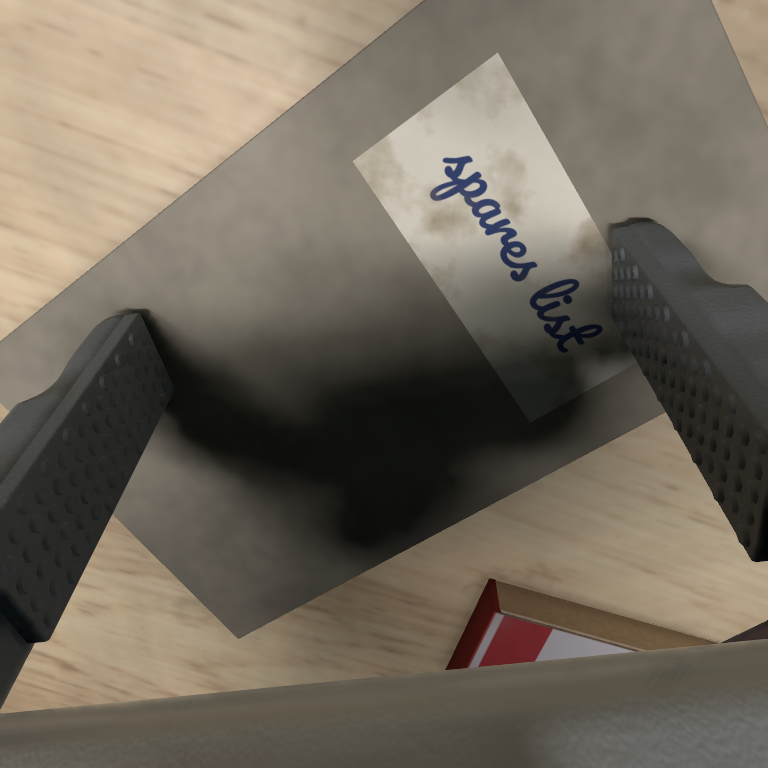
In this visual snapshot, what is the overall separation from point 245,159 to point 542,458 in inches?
3.88

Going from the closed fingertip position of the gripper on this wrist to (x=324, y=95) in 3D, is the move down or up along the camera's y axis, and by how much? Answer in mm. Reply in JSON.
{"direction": "up", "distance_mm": 43}

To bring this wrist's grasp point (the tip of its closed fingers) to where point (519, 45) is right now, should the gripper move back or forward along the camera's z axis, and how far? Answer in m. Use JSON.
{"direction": "back", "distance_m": 0.021}

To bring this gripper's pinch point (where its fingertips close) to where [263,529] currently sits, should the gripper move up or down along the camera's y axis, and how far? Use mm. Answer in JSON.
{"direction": "down", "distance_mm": 55}

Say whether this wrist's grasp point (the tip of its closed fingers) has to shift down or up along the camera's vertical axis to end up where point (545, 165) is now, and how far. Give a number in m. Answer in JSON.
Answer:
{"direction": "up", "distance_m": 0.030}

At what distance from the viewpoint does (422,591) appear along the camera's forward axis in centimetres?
21.8

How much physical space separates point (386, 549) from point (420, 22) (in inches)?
4.94

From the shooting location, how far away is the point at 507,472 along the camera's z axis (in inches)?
6.41

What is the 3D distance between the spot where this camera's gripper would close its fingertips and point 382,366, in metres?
0.014

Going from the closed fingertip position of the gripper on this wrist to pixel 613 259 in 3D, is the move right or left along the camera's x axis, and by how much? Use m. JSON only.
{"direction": "right", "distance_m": 0.049}

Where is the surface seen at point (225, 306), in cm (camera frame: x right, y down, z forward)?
(-3.7, -1.8, 14.9)

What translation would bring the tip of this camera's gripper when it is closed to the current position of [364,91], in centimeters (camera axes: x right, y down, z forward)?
(-0.2, -4.3, -1.7)

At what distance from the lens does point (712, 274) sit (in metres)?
0.140

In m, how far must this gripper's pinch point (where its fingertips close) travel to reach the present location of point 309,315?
0.016

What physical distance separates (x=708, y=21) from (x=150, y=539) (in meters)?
0.177

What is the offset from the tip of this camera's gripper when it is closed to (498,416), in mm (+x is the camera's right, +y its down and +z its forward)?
(30, 23, 11)

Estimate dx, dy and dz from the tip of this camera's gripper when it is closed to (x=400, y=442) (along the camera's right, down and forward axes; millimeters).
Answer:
(6, 30, 15)

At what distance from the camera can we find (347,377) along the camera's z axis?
15.4 centimetres

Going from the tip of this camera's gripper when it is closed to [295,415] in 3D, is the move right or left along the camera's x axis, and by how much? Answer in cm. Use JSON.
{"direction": "left", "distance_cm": 2.0}

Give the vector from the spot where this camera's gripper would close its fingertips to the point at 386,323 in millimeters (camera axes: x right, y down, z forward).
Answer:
(3, 1, 3)
